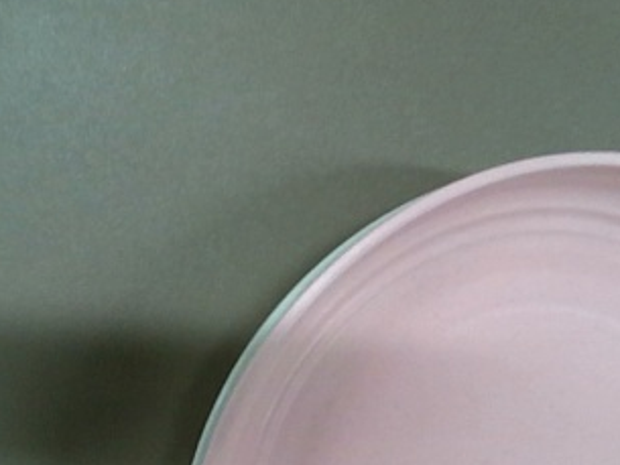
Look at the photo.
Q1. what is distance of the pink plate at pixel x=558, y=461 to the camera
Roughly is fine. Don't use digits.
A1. Two hundred twenty-three millimetres

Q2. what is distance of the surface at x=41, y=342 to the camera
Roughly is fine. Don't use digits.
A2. One hundred eighty-eight millimetres

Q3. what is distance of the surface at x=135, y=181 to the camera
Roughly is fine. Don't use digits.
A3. One hundred ninety-four millimetres

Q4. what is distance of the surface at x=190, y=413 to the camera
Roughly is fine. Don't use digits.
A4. One hundred ninety-nine millimetres

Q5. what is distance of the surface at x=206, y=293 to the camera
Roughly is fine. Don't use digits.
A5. One hundred ninety-nine millimetres

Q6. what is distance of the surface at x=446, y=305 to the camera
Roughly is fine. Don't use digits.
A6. Two hundred six millimetres

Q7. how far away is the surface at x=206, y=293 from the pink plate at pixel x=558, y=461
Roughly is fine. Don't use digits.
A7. One hundred eleven millimetres

